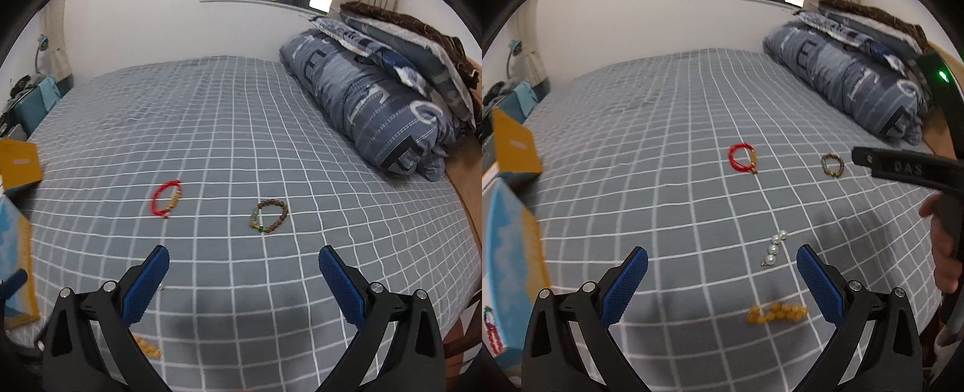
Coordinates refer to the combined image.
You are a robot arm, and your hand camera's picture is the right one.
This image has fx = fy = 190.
line length the grey checked bedspread at (669, 168) to the spot at (736, 241): 16.1 centimeters
the grey checked bedspread at (669, 168) depth value: 28.8 centimeters
range to the spot at (736, 241): 21.1 centimeters
depth of the spot at (622, 198): 24.4 centimeters
estimated depth of the spot at (663, 65): 71.0 centimeters
